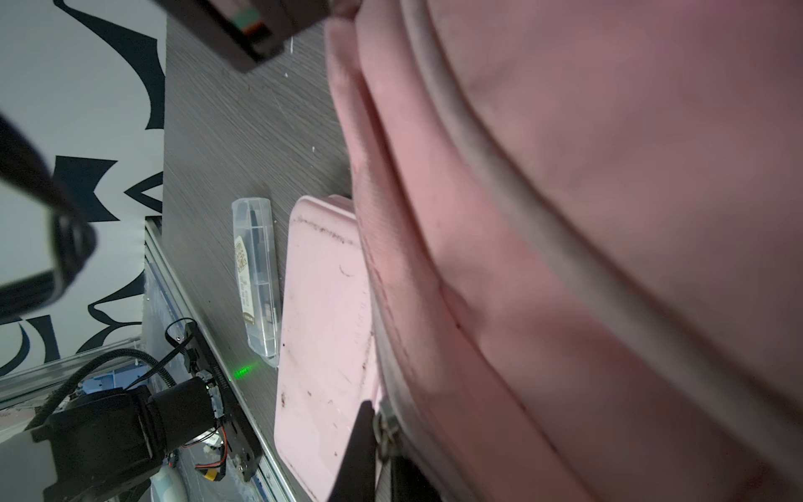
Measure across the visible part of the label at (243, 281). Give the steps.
Real size ≈ 7.2 cm
Edge pixels: (238, 236), (248, 323)
Size in the image = √((248 - 238)² + (323 - 236)²) = 88 px
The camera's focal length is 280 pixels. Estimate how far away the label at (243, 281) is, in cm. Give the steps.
Depth = focal length × real size / size in the image = 280 × 7.2 / 88 = 22.9 cm
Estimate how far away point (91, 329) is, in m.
0.538
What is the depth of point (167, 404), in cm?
31.9
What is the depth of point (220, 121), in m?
0.272
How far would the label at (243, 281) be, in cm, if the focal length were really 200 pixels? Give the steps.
Depth = focal length × real size / size in the image = 200 × 7.2 / 88 = 16.4 cm
